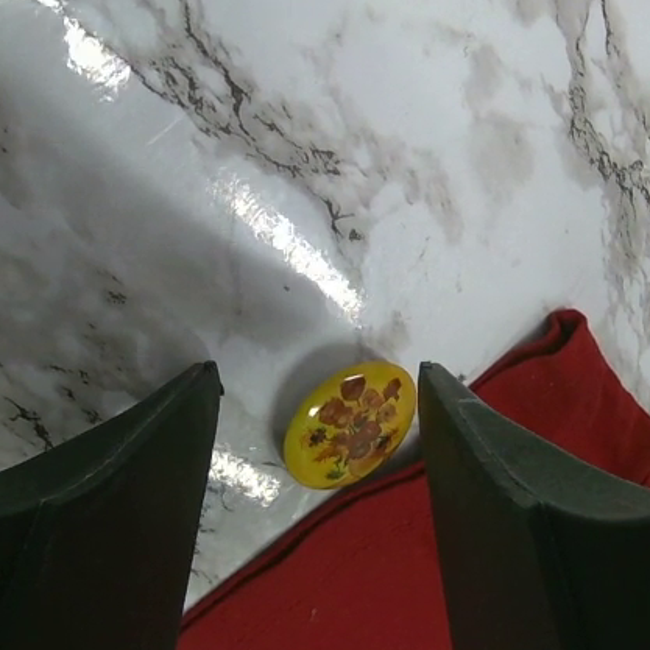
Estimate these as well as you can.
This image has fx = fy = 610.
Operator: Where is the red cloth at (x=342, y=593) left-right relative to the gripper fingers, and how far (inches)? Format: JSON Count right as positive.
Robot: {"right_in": 0.3}
